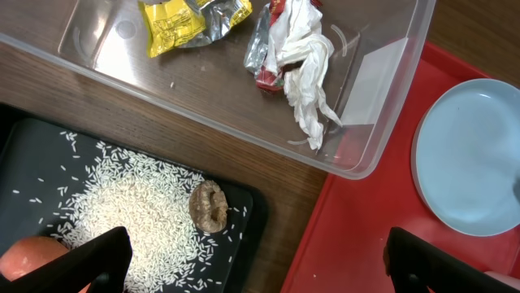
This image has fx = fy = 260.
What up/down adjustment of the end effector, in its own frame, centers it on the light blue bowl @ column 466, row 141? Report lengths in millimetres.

Down: 65 millimetres

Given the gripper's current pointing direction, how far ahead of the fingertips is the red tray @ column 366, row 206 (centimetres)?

17.5 centimetres

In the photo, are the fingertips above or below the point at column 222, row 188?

Below

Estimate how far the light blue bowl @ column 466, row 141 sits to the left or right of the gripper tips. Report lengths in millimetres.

Right: 259 millimetres

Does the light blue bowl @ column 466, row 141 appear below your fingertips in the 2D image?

No

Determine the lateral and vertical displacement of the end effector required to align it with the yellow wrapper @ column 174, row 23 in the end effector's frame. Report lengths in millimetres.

Left: 82 millimetres, up: 69 millimetres

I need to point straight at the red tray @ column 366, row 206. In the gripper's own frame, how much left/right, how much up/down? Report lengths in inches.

Right: 4.9 inches, down: 4.9 inches

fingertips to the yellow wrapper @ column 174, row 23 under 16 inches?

Yes

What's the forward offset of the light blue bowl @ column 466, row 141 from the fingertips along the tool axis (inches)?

8.9 inches

